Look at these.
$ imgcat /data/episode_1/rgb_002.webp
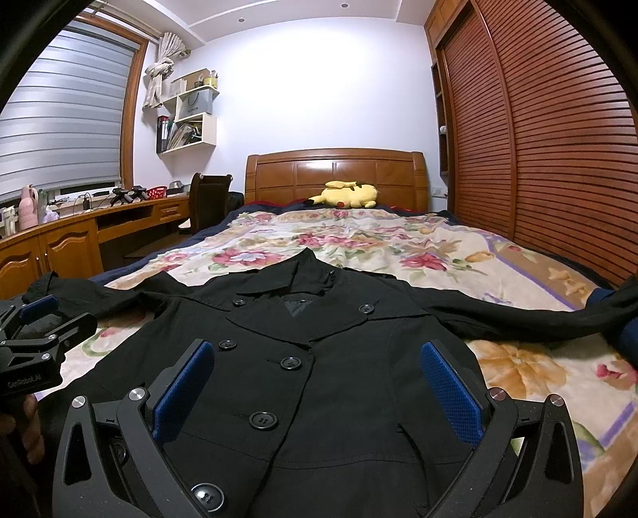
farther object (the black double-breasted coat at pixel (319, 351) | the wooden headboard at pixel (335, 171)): The wooden headboard.
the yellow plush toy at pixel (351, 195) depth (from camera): 150.2 cm.
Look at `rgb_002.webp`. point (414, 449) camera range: 11.2 cm.
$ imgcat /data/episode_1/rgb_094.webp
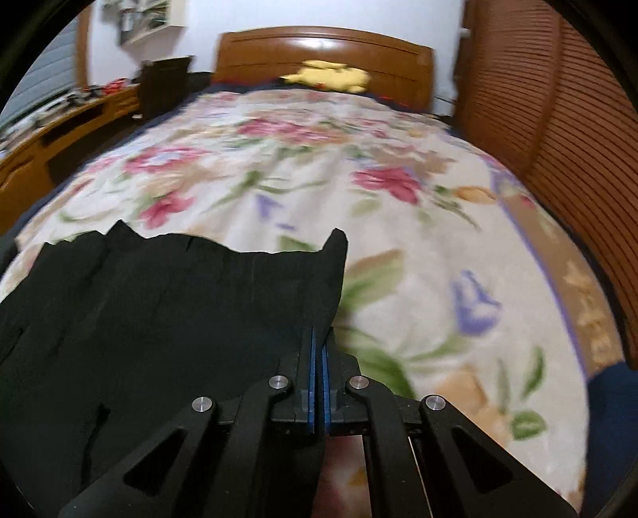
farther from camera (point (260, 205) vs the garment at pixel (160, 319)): Point (260, 205).
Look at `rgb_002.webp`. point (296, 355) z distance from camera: 20.9 cm.
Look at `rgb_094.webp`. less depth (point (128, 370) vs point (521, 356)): Point (128, 370).
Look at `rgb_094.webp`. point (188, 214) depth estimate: 25.1 cm.
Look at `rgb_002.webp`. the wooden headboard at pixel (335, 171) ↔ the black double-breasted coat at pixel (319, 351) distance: 163.4 cm.
